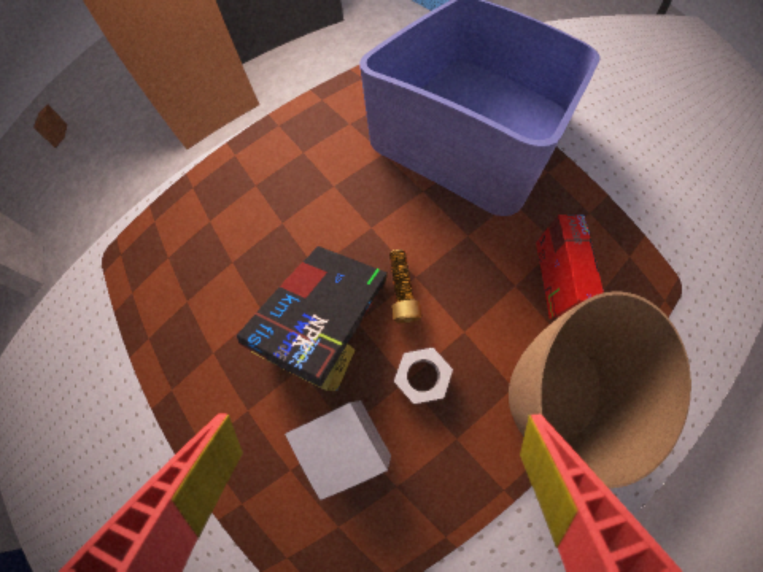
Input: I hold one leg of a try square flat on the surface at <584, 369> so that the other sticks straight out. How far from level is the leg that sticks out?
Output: Approx. 89 deg.
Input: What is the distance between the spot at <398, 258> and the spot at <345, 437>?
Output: Approx. 12 centimetres.
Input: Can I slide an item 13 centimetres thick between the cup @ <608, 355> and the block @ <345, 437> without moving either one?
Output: No.
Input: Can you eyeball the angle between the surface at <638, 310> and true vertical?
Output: Approx. 2 deg.
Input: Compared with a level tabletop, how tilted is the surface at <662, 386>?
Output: Approx. 86 deg.
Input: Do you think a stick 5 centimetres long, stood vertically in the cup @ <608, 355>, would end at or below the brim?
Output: Yes.
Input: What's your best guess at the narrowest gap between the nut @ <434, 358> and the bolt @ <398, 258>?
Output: Approx. 2 centimetres.
